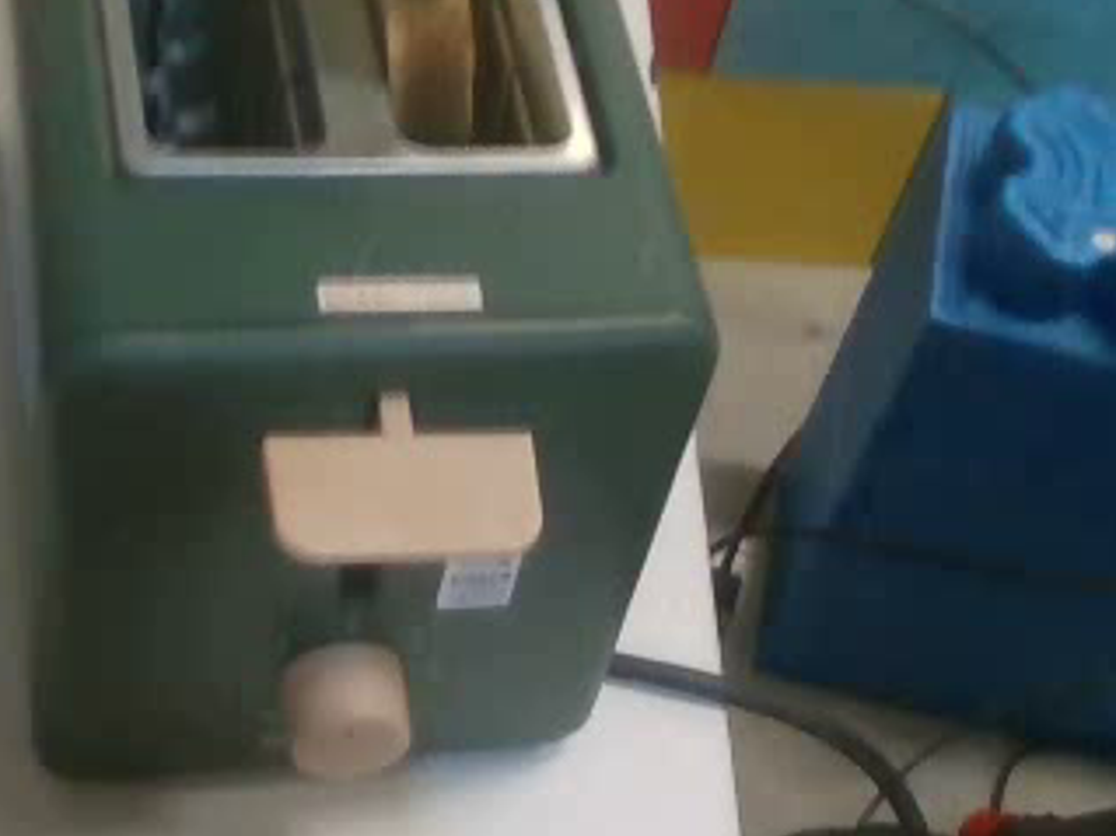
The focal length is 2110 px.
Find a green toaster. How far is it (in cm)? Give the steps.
Position in the image: (365, 369)
Opposite edges: (23, 319), (697, 276)
Apparent span = √((697 − 23)² + (319 − 276)²) = 675 px
Actual span ≈ 12.5 cm
Distance = focal length × actual span / apparent span = 2110 × 12.5 / 675 = 39.1 cm
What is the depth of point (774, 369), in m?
1.36
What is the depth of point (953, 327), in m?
0.97
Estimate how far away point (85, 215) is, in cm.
38.4
